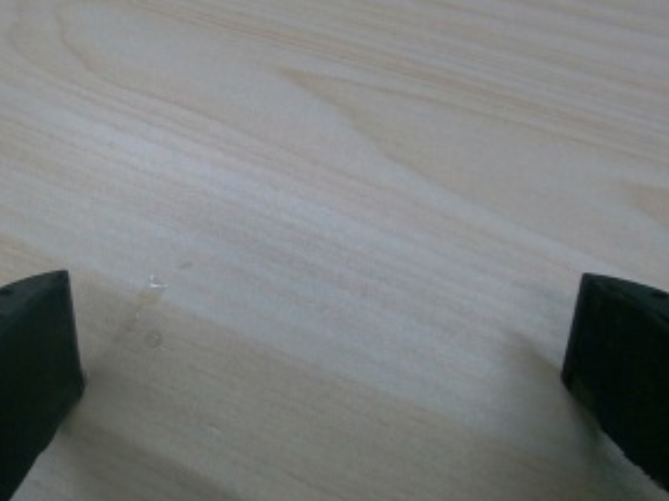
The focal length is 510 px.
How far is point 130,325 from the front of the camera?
0.097m

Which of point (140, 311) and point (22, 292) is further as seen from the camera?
point (140, 311)

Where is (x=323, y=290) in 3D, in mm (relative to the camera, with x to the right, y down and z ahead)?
(-2, 8, 105)

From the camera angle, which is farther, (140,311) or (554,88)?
(554,88)

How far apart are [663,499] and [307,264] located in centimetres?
7.4

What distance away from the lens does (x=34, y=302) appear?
6.7 centimetres

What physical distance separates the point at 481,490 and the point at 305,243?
0.057 metres

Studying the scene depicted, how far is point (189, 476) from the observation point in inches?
3.38

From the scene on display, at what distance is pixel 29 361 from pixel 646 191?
0.429 feet

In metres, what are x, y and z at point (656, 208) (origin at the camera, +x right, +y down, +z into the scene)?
(0.071, -0.009, 0.124)

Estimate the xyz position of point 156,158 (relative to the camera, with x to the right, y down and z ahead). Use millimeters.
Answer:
(-42, -22, 117)

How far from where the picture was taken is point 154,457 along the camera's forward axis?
0.283 ft

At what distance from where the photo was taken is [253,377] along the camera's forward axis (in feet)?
0.312

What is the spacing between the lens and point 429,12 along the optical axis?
0.492 ft

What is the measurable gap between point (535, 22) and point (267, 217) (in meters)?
0.099

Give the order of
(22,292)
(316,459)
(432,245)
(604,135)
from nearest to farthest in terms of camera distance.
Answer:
(22,292) < (316,459) < (432,245) < (604,135)

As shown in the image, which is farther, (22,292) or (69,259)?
(69,259)

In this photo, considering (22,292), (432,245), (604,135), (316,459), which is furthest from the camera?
(604,135)

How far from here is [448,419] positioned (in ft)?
0.314

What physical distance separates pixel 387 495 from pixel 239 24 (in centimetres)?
12.3

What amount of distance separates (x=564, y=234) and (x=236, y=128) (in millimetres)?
78

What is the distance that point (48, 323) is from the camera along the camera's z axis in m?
0.070

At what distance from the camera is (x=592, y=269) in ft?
0.375
